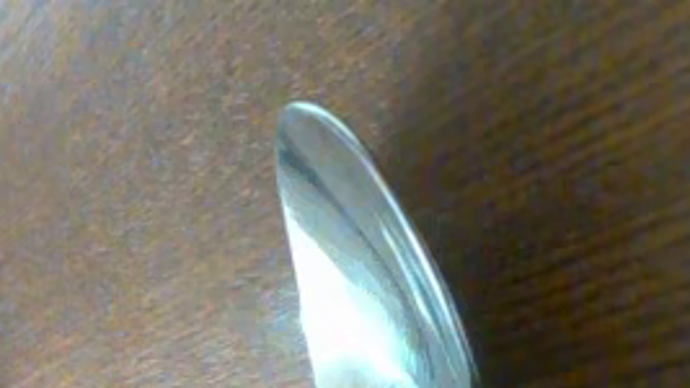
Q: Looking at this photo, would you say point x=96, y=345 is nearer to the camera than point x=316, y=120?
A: no
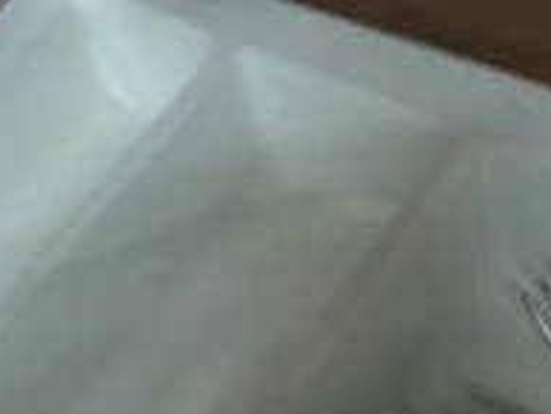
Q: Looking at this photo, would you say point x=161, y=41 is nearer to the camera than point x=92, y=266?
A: no
